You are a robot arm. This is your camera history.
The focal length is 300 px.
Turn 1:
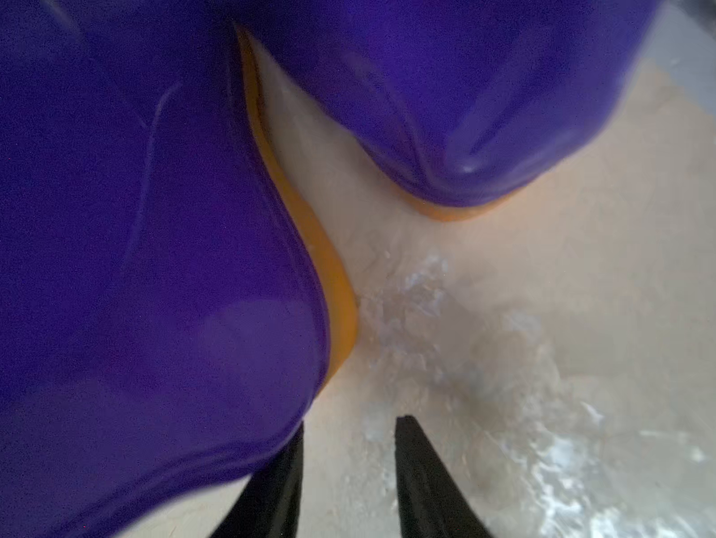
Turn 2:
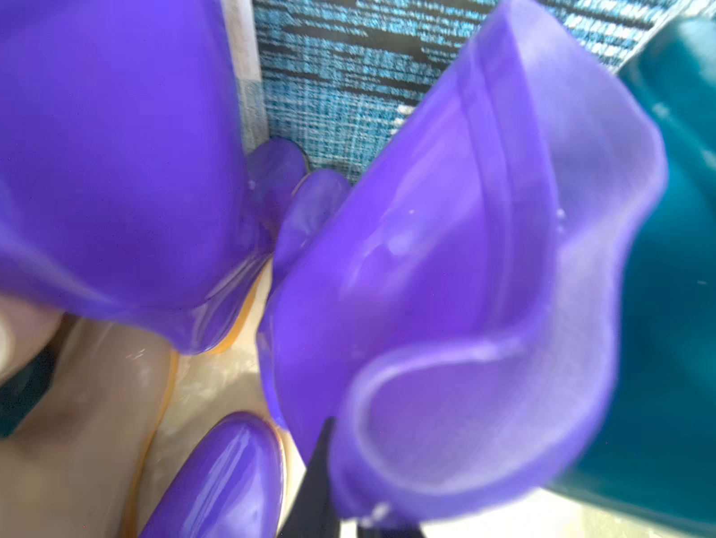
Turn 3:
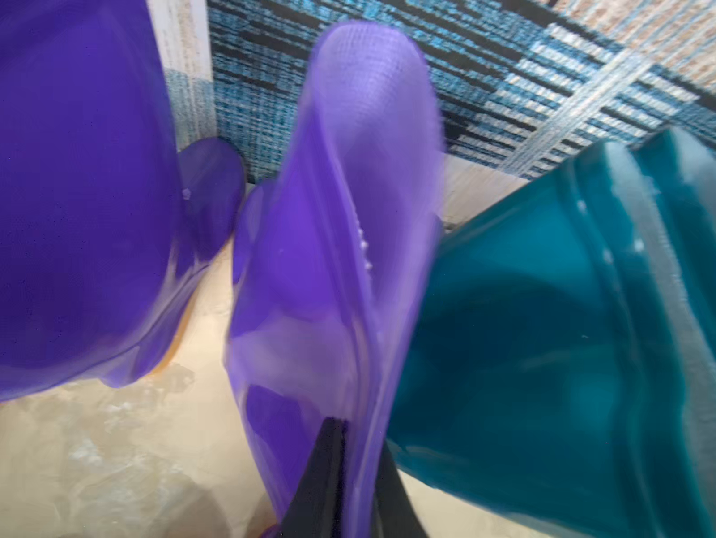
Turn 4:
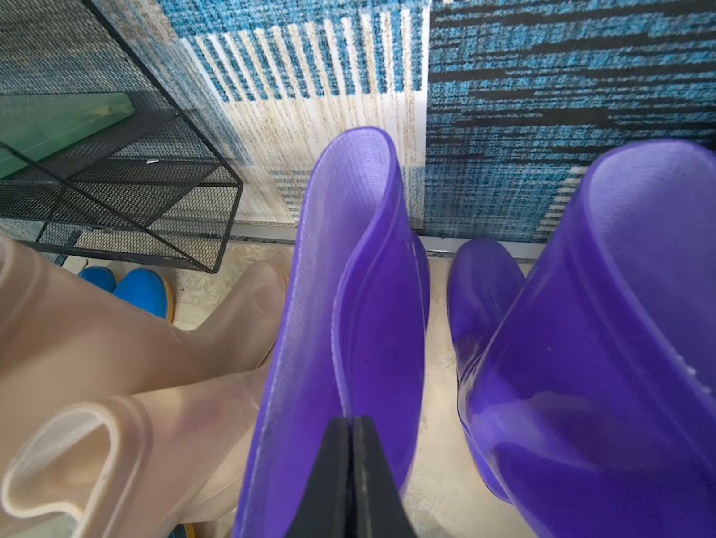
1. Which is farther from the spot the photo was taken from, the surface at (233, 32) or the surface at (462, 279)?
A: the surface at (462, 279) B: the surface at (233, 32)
A
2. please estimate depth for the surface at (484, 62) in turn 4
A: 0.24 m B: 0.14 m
A
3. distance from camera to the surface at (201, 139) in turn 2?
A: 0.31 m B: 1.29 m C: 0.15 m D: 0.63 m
C
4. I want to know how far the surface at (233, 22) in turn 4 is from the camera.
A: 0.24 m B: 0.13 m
A
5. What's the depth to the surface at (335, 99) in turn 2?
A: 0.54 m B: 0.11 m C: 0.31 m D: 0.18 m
C
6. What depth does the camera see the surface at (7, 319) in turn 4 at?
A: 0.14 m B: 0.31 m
A
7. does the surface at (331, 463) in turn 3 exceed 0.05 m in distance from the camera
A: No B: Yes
B
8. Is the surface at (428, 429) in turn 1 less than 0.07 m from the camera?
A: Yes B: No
B
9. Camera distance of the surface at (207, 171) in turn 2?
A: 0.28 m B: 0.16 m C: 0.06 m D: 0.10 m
B
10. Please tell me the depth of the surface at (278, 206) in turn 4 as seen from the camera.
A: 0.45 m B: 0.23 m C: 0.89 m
A
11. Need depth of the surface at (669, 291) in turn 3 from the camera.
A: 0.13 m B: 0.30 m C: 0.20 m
A
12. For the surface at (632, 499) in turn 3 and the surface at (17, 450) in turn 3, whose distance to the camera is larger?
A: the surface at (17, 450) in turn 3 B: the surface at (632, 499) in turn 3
A
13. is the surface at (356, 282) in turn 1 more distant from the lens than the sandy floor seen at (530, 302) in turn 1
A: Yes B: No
A
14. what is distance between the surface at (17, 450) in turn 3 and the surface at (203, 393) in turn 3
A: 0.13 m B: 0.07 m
A
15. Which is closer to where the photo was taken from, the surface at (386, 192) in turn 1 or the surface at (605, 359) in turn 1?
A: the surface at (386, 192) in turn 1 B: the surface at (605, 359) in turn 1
B
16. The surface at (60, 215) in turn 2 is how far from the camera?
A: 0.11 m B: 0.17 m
A
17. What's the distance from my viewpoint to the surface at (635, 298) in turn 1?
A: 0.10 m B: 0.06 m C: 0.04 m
A
